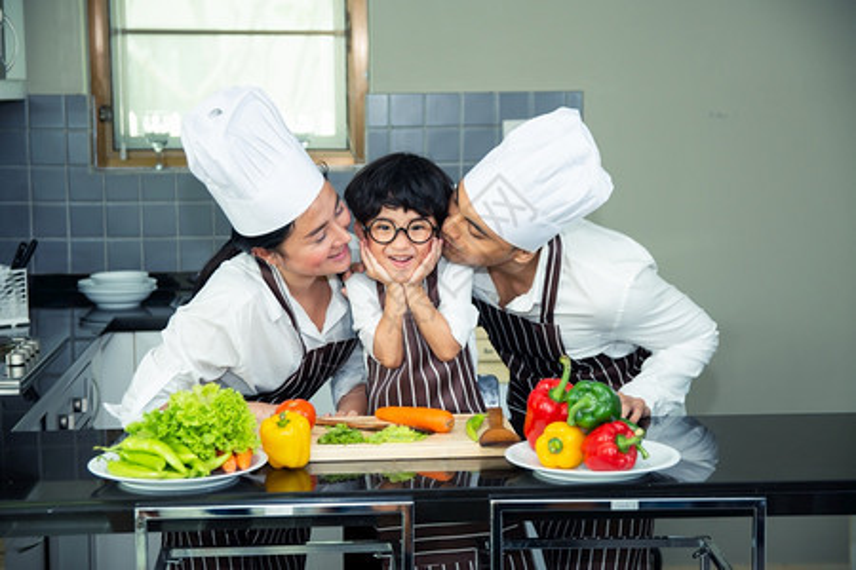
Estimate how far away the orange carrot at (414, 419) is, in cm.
211.9
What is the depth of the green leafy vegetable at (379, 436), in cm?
205.7
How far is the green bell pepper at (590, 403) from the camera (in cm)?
187.8
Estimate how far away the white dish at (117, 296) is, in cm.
393.4
